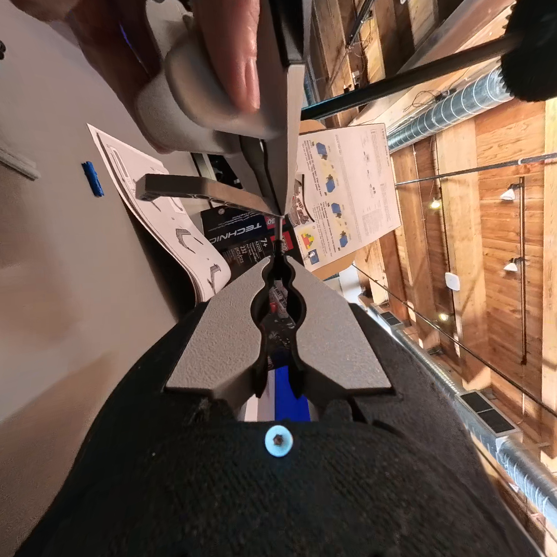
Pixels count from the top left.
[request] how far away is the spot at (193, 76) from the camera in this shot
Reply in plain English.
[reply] The range from the camera to the spot at (193, 76) is 7.8cm.
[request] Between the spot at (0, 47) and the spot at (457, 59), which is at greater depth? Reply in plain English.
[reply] Between the spot at (0, 47) and the spot at (457, 59), the object deeper in the scene is the spot at (457, 59).
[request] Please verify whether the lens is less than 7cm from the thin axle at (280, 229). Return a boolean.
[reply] False
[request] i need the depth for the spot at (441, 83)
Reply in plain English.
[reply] The spot at (441, 83) appears at a camera distance of 240.6cm.
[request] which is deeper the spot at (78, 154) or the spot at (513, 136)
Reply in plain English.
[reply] In terms of distance to the camera, between the spot at (78, 154) and the spot at (513, 136) the larger belongs to the spot at (513, 136).
